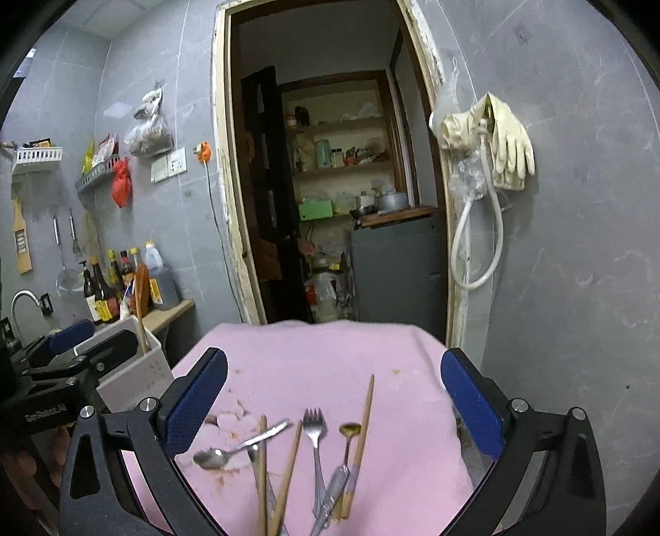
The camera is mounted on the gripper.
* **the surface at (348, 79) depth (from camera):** 1563 mm
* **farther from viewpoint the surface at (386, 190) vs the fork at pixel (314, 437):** The surface at (386, 190)
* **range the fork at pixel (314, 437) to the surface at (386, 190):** 1764 mm
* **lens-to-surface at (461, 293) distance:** 767 mm
